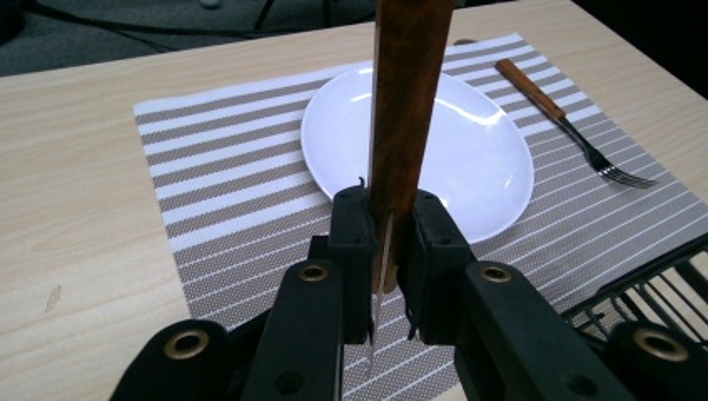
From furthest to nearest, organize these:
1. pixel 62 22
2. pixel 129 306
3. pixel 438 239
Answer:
pixel 62 22 > pixel 129 306 > pixel 438 239

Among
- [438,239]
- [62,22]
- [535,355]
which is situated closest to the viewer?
[535,355]

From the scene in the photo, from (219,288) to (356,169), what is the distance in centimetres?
13.7

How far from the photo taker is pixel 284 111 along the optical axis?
1.084 ft

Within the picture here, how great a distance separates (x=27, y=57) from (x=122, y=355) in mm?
1449

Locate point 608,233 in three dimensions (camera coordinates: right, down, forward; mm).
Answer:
(216, 27, 306)

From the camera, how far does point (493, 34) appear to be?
0.460 meters

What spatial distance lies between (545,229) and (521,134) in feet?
0.357

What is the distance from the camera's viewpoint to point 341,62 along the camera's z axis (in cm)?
38.3

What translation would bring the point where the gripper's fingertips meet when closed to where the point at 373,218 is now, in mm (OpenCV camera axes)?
(-5, -3, -22)

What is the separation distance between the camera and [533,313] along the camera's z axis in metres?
0.061

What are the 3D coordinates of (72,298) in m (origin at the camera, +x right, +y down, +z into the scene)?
(-0.171, 0.059, 0.218)

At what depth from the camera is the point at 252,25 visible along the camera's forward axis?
57.47 inches

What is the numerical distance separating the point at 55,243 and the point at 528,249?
33.6 cm

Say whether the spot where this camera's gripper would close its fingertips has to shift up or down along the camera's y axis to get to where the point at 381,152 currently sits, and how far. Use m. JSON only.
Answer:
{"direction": "up", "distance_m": 0.018}

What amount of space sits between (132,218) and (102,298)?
57mm

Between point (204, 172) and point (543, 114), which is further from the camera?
point (543, 114)

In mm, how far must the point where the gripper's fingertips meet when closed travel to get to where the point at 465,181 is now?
214

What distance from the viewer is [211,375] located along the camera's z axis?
0.054m

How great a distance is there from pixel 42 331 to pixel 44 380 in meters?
0.027

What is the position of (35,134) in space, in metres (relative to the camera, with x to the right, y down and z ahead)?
(-0.247, -0.051, 0.279)

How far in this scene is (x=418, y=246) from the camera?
3.28 inches

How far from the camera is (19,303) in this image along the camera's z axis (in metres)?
0.212

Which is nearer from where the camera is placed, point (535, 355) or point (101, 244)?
point (535, 355)

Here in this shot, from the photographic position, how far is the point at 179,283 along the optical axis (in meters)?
0.232

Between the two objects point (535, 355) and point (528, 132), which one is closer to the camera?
point (535, 355)

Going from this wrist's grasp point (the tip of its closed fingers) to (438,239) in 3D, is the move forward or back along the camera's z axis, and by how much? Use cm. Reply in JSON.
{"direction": "back", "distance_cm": 3.4}
